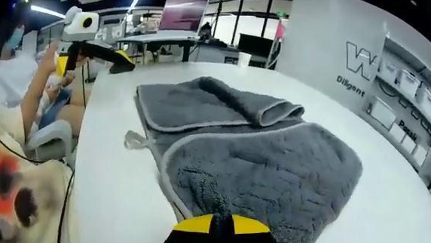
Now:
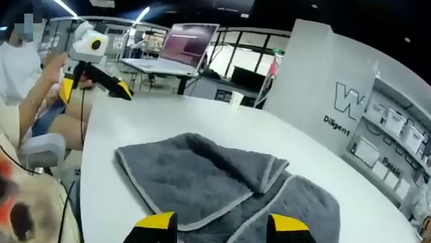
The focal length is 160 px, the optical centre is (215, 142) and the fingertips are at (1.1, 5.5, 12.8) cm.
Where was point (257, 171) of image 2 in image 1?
[258, 105]
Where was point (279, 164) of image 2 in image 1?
[290, 107]
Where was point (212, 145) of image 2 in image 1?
[222, 84]
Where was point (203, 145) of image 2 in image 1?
[213, 85]
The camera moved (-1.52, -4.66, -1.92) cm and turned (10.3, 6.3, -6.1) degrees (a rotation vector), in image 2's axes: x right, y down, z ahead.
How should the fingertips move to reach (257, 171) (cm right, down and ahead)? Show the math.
In image 1: (258, 105)
Lens distortion: too large to triangulate
Depth ≈ 29.0 cm
Right of the camera ≈ 7.8 cm
Down from the camera ≈ 5.5 cm
Offset = (right, down, depth) − fingertips = (7.8, 5.5, 29.0) − (1.1, 5.5, 12.8) = (6.7, 0.0, 16.2) cm
Is that point where the fingertips would close? no
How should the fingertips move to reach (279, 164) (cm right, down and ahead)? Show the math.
In image 1: (290, 107)
Lens distortion: too large to triangulate
Depth ≈ 32.1 cm
Right of the camera ≈ 13.5 cm
Down from the camera ≈ 4.7 cm
Offset = (right, down, depth) − fingertips = (13.5, 4.7, 32.1) − (1.1, 5.5, 12.8) = (12.4, -0.8, 19.3) cm
Is that point where the fingertips would close? no
